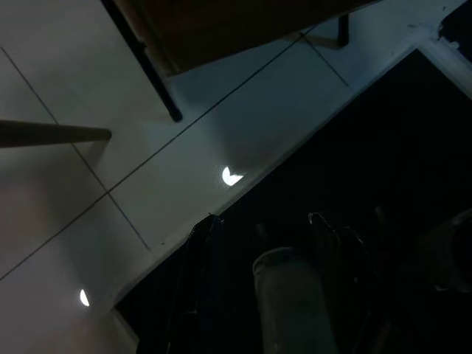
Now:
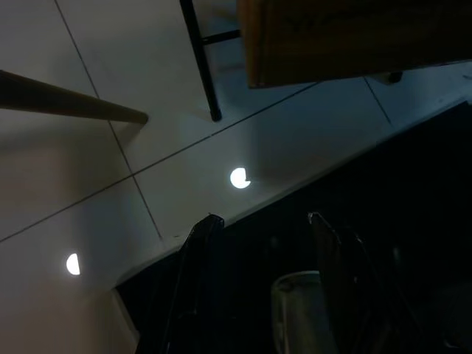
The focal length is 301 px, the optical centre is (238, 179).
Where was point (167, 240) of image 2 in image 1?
[155, 250]
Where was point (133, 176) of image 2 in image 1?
[109, 193]
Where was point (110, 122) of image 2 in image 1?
[74, 145]
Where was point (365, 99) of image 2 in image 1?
[319, 69]
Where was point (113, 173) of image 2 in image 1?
[88, 195]
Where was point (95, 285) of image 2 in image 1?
[94, 309]
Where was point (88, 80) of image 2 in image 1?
[43, 108]
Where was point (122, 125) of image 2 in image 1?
[86, 146]
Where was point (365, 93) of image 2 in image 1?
[318, 62]
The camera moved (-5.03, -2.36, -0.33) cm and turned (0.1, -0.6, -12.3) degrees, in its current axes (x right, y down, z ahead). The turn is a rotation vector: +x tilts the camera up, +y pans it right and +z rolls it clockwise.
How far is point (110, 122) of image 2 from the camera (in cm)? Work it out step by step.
In image 1: (74, 145)
Lens distortion: small
With the camera's turn undone = (74, 145) rotated by (-0.1, 0.6, 12.3) degrees = (89, 112)
Shift in x = 89 - 110 = -21 px
Pixels from centre = 89 - 238 = -149 px
Depth = (focal length * move right - pixels from centre * move ahead) / shift = (301 * (-5.03) - (-149) * (-0.33)) / (-21) = (-1514.03 - 49.17) / (-21) = -1563.2 / (-21) = 74.4 cm
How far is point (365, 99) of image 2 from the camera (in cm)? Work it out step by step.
In image 1: (319, 69)
Lens distortion: small
With the camera's turn undone = (319, 69) rotated by (-0.1, 0.6, 12.3) degrees = (344, 89)
Shift in x = 344 - 365 = -21 px
Pixels from centre = 344 - 238 = 106 px
Depth = (focal length * move right - pixels from centre * move ahead) / shift = (301 * (-5.03) - 106 * (-0.33)) / (-21) = (-1514.03 - (-34.98)) / (-21) = -1479.05 / (-21) = 70.4 cm
